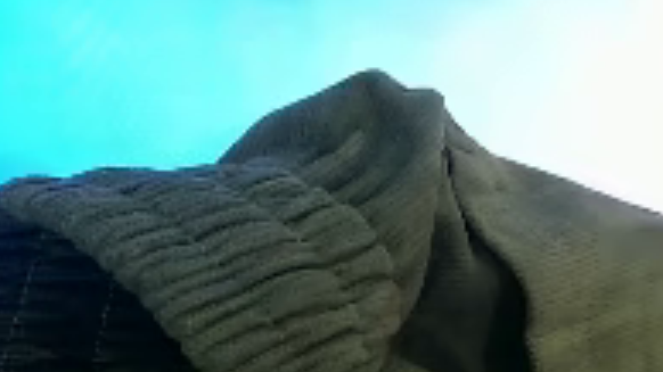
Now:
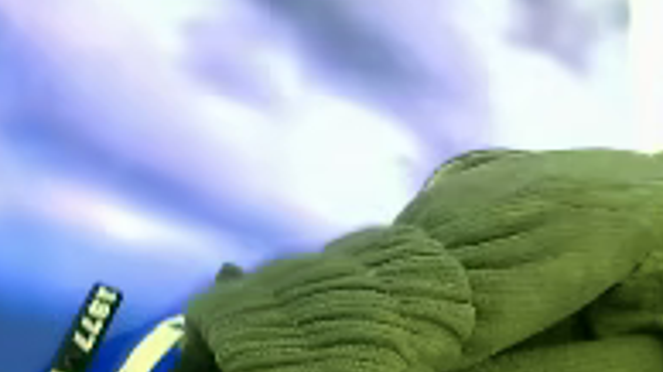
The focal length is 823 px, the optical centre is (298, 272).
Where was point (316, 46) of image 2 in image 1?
out of view
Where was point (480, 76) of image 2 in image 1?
out of view
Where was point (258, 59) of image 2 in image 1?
out of view
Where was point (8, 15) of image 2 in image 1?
out of view
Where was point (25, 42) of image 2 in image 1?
out of view
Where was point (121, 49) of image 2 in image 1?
out of view
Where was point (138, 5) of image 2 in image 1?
out of view
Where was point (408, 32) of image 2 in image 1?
out of view
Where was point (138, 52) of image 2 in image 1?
out of view
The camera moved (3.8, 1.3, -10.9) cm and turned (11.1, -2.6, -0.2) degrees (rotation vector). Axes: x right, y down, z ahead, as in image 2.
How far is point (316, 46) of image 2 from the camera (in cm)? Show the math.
Same point in image 1: out of view, so can't triangulate
Estimated depth ≈ 39.4 cm
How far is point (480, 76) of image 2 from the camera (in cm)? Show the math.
Same point in image 1: out of view, so can't triangulate
Estimated depth ≈ 42.3 cm
